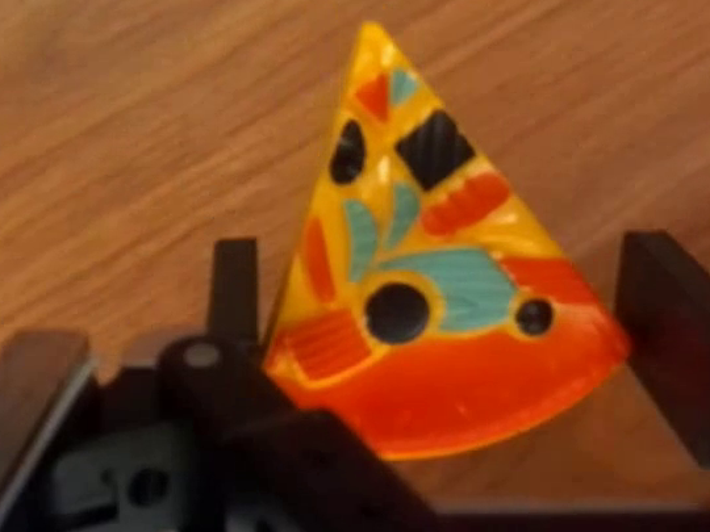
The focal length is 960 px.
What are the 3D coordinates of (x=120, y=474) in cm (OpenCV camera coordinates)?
(-2.8, 2.5, 11.4)

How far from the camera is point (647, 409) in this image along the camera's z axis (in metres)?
0.296

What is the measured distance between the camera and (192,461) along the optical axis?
11.7 centimetres

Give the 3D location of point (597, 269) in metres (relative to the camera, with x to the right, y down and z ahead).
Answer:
(0.069, 0.001, 0.283)

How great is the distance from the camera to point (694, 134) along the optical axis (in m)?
0.273

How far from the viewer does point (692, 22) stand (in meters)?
0.264

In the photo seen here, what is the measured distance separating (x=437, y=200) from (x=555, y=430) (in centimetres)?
15.2

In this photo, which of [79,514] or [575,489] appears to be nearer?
[79,514]

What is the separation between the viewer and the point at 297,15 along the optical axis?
0.259 m

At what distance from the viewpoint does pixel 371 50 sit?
0.166 metres

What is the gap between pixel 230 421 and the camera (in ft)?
0.345

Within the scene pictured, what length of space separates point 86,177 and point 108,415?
0.543ft

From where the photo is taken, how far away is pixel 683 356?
146mm

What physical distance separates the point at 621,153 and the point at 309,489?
0.205 m

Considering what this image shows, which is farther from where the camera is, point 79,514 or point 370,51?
point 370,51

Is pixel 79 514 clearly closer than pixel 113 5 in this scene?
Yes

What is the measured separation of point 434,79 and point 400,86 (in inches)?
4.11

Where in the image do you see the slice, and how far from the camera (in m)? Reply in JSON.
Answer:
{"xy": [422, 279], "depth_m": 0.164}
